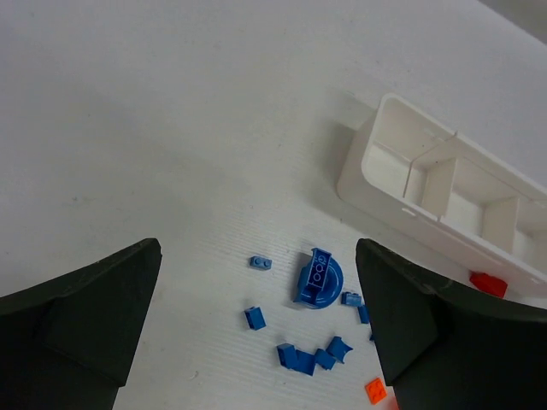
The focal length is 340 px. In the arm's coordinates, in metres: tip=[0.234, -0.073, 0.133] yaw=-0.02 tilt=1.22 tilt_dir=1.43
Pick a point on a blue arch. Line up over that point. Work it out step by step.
Blue arch: at (318, 278)
Spot straight below the gripper: (214, 277)
Gap right in the image ~ 0.083 m
Gap up in the image ~ 0.001 m
Image right, in the arm's axes = (cos(yaw), sin(yaw)) = (cos(-0.02), sin(-0.02)) = (1.000, -0.020)
Image up, in the arm's axes = (-sin(yaw), cos(yaw)) = (0.020, 1.000)
Move = gap right * image right + gap up * image up = 0.083 * (1.000, -0.020) + 0.001 * (0.020, 1.000) = (0.083, -0.001) m
Goal = tip + move = (0.234, -0.073) + (0.083, -0.001) = (0.317, -0.074) m
Length of the move = sqrt(0.083**2 + (-0.001)**2) = 0.083 m
Already lined up (within 0.02 m)? 0.083 >= 0.02, so no
